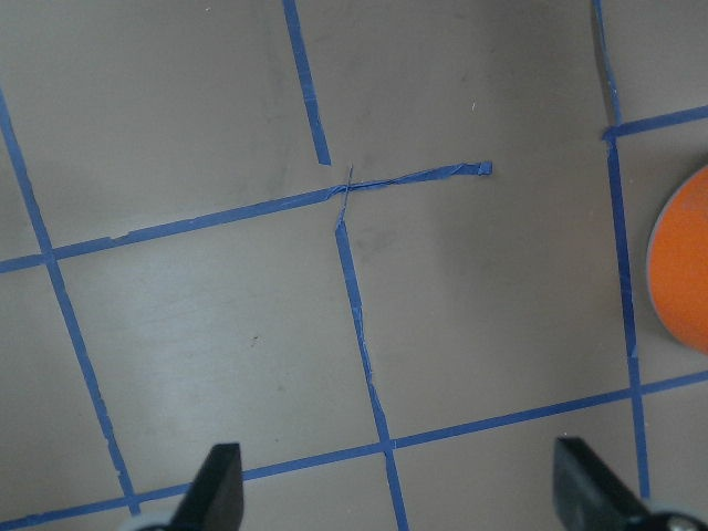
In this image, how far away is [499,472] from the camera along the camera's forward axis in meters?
0.477

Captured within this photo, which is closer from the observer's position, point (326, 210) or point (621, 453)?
point (326, 210)

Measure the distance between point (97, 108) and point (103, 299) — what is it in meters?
0.155

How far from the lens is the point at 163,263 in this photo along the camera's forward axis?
43.0 cm

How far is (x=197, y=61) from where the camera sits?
40.1cm

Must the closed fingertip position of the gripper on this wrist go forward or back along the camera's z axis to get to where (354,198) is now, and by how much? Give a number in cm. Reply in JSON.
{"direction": "forward", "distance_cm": 26.4}

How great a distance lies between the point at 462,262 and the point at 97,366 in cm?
32.8

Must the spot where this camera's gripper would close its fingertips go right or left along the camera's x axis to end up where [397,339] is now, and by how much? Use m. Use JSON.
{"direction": "right", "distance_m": 0.025}

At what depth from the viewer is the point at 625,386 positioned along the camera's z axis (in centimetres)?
46.4

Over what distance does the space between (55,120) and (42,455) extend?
294mm

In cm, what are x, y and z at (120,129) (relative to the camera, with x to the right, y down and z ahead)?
(-18.8, -11.0, 40.9)

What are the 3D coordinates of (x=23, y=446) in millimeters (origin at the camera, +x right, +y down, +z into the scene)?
(-297, 160, 457)

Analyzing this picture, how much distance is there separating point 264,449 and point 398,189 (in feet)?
0.857

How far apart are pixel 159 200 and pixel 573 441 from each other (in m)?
0.371

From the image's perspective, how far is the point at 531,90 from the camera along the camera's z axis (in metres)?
0.413

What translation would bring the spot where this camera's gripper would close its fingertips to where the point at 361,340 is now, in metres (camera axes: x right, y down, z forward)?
(-0.007, 0.006, 0.288)

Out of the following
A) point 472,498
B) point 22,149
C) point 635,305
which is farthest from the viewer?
point 472,498

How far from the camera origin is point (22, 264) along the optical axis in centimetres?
42.7

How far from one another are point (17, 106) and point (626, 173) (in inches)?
19.54

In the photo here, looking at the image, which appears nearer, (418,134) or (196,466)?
(418,134)

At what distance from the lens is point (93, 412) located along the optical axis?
453 mm

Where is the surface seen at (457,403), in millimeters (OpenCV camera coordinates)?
(92, 122, 462)

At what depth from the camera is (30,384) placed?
0.446 metres

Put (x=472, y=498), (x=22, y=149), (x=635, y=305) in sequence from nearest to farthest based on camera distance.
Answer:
1. (x=22, y=149)
2. (x=635, y=305)
3. (x=472, y=498)

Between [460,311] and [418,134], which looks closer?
[418,134]

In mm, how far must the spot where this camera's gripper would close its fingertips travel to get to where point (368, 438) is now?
321

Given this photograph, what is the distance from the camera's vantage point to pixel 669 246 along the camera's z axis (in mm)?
406
